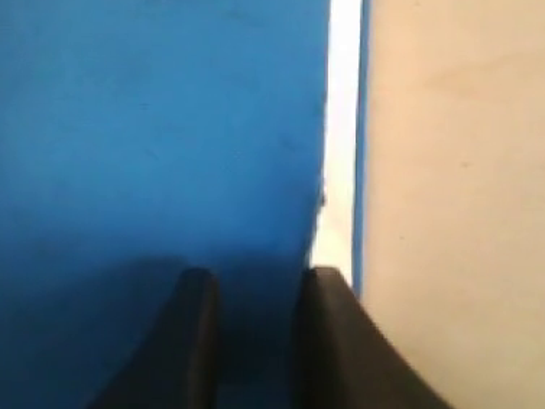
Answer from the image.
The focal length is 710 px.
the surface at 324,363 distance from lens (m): 0.091
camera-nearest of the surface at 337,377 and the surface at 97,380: surface at 337,377
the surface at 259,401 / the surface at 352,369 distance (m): 0.034
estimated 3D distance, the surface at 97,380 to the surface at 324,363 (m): 0.050
